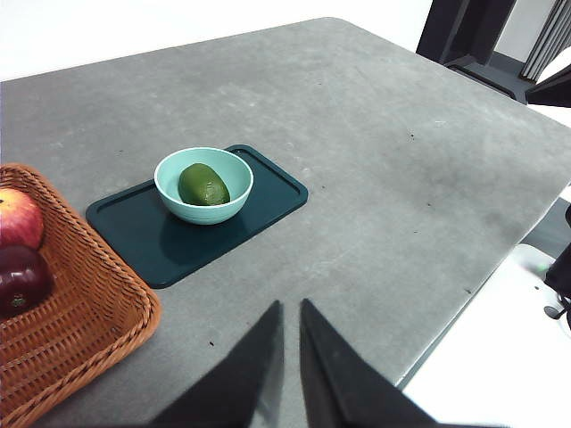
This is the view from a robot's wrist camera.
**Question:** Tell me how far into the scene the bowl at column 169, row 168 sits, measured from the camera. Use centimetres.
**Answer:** 53.2 cm

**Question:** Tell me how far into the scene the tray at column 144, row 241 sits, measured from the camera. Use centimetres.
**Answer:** 49.5 cm

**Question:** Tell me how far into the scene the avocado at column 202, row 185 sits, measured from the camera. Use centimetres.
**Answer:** 51.5 cm

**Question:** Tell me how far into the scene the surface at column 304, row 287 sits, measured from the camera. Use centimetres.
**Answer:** 48.3 cm

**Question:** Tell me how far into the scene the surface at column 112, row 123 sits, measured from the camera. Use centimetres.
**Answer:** 66.6 cm

